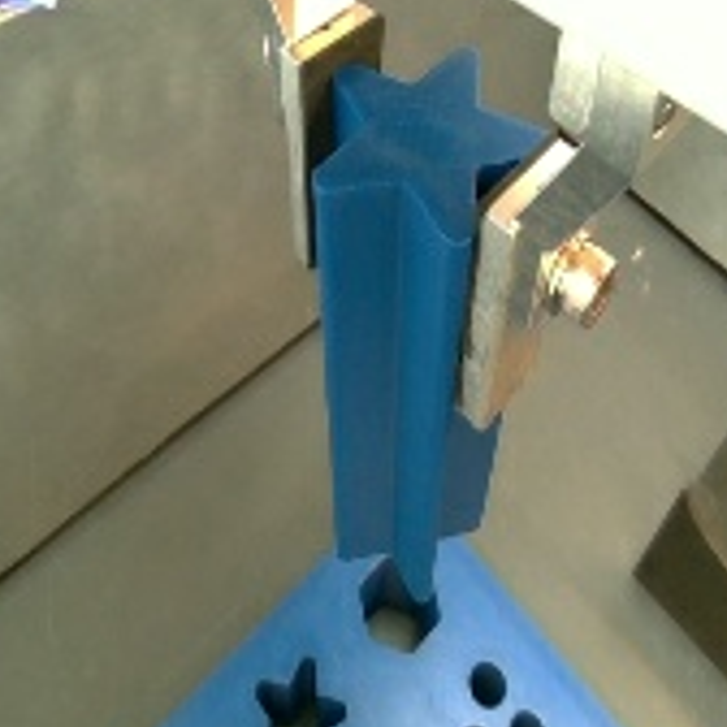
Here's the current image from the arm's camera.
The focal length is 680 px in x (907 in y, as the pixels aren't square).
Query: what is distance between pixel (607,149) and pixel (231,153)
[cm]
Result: about 39.0 centimeters
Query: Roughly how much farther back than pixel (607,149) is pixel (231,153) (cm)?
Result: about 36.1 centimeters
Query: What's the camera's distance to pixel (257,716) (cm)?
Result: about 31.5 centimeters
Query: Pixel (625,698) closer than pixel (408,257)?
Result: no
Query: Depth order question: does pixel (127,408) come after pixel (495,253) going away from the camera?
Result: yes
